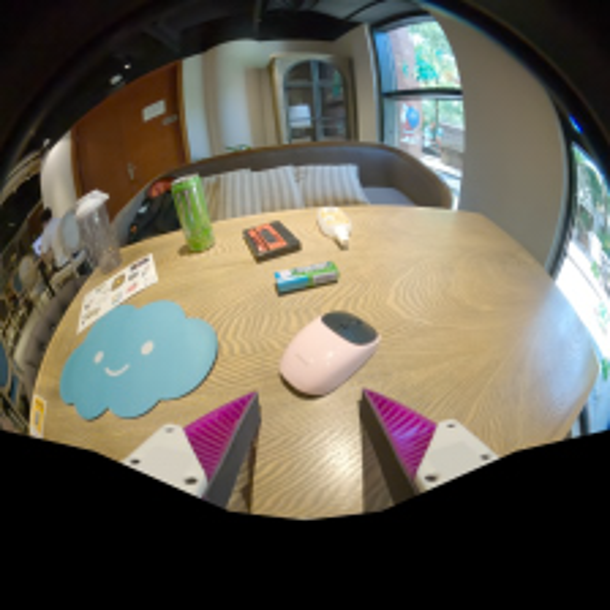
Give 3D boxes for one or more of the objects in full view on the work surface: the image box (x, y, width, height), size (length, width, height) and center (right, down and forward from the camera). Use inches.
1. pink computer mouse: [280, 310, 101, 85]; [3.7, 2.2, 1.3]; [1.0, 1.8, 8.6] in

